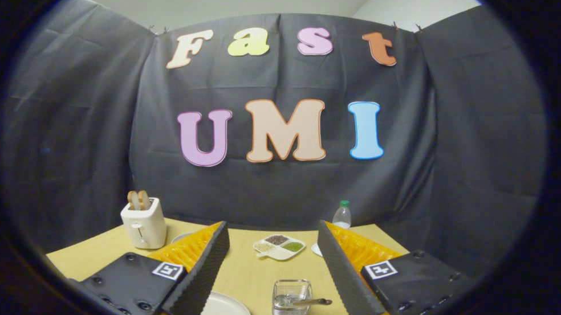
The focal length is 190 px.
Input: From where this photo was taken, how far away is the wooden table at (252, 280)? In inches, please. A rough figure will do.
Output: 17
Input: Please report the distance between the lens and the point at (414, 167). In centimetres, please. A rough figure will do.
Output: 78
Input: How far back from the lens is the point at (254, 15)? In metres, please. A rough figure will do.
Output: 0.81
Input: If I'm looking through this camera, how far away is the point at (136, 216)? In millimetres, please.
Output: 455
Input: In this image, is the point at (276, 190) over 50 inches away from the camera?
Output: No.
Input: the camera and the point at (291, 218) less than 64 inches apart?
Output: Yes.
